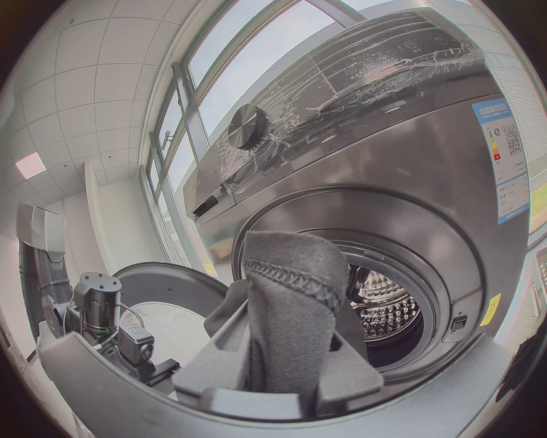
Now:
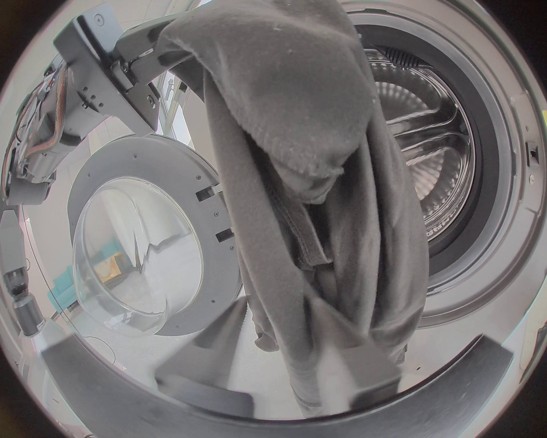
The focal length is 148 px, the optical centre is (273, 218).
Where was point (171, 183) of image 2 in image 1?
[205, 310]
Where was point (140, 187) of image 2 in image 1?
[178, 312]
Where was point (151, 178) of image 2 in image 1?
[188, 306]
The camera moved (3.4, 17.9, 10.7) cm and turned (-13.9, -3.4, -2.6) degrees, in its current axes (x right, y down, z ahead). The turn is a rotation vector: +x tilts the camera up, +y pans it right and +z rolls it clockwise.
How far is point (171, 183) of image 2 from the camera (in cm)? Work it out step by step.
Same point in image 1: (205, 310)
Lens distortion: too large to triangulate
Depth by eye ≈ 21.3 cm
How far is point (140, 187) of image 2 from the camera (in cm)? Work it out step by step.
Same point in image 1: (178, 312)
Lens distortion: too large to triangulate
Depth by eye ≈ 19.9 cm
